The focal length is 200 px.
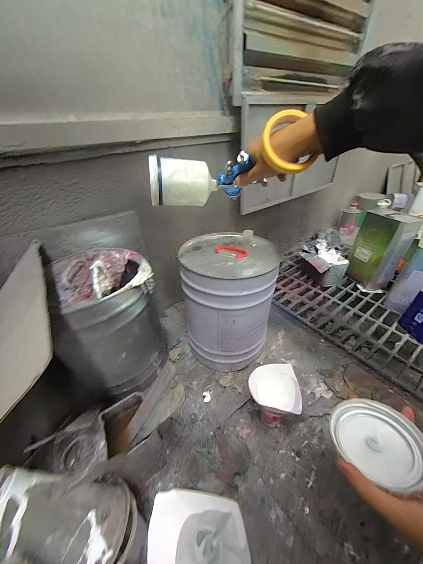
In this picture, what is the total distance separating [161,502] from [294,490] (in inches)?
11.78

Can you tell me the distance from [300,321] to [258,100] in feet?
2.387

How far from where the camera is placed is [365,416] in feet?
0.946

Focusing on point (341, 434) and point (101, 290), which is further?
point (101, 290)

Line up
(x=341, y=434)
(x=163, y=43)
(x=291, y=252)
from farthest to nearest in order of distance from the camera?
(x=291, y=252), (x=163, y=43), (x=341, y=434)

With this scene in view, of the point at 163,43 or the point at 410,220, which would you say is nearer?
the point at 163,43

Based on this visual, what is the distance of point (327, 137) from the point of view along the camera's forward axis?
277mm

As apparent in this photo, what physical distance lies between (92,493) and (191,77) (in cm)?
87.9

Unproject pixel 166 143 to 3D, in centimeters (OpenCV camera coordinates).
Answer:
(-12.5, -38.7, 56.6)

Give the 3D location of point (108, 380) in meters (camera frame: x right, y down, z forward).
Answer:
(-0.255, 0.244, 0.504)

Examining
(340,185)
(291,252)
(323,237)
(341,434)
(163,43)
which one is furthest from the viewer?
(340,185)

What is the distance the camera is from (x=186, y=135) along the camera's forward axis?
580 mm

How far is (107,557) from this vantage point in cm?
23.8

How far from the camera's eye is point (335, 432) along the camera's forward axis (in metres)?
0.277

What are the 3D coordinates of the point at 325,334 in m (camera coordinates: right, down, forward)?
(0.399, 0.184, 0.710)

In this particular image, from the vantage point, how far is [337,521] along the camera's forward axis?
37.3cm

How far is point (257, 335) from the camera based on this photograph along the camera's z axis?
1.822ft

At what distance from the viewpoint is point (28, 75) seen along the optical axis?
1.302ft

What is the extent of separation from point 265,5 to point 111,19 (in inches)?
16.04

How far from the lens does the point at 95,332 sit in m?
0.414

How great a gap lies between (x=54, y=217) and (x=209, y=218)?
0.497 metres

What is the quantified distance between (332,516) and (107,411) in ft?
1.512

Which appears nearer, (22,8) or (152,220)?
(22,8)
